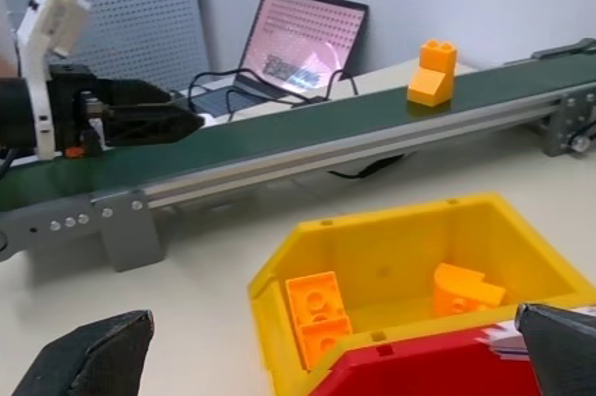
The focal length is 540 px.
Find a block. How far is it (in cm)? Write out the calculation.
Pixel: (462, 290)
Edges: (435, 290), (504, 290)
Size in the image = 504 - 435 = 69 px
Physical size: about 4.3 cm
Distance from the camera = focal length * physical size / size in the image = 540 * 4.3 / 69 = 33.7 cm
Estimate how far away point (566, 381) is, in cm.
8.7
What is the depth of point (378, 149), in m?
0.484
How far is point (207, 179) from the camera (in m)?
0.436
